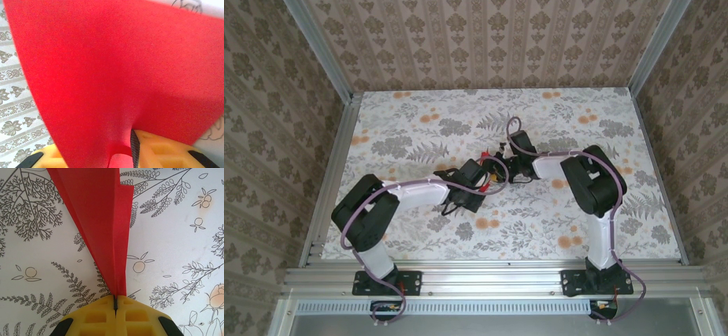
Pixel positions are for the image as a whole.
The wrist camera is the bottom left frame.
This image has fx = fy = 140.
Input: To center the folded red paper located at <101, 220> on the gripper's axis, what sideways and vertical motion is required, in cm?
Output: Left by 1.0 centimetres, up by 5.1 centimetres.
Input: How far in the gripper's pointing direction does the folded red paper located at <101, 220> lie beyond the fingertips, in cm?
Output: About 2.1 centimetres.
